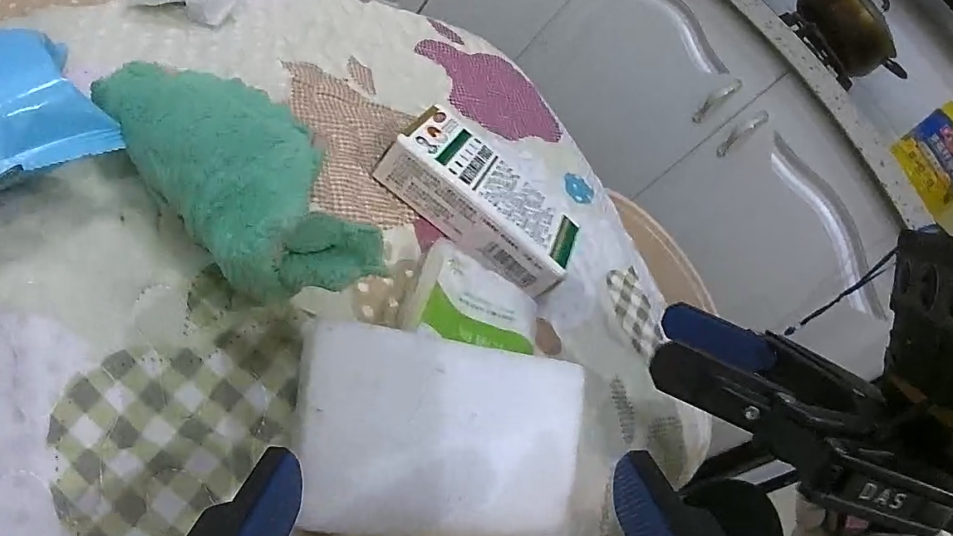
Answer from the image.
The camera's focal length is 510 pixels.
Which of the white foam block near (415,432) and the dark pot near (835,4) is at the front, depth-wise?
The white foam block is closer to the camera.
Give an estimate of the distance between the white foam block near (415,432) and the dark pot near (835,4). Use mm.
Roughly 1102 millimetres in a straight line.
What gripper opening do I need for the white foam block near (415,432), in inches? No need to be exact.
Looks like 2 inches.
